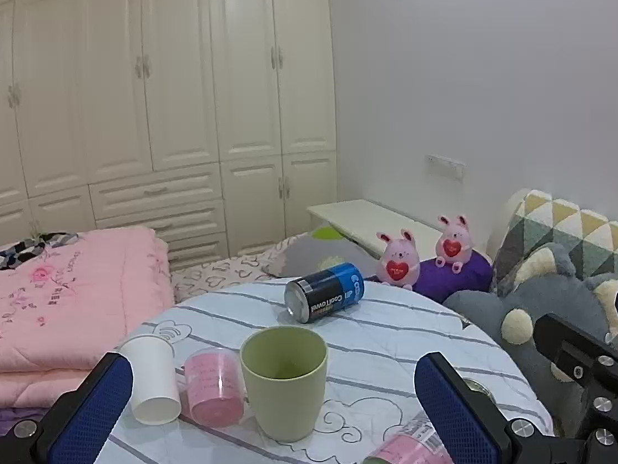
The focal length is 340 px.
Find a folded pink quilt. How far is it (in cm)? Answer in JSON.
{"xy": [40, 314], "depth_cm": 80.3}
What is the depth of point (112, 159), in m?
1.727
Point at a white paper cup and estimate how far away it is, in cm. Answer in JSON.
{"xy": [152, 380], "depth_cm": 31.9}
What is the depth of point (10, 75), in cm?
130.9
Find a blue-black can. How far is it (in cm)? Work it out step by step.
Position in the image: (326, 292)
Edges: (286, 307), (364, 280)
Apparent size = sqrt((364 - 286)**2 + (307 - 280)**2) = 83 px
True size ~ 12.6 cm
Depth = focal length * true size / apparent size = 340 * 12.6 / 83 = 51.6 cm
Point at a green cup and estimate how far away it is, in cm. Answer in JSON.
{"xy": [285, 383], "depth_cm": 26.2}
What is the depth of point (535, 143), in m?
0.879
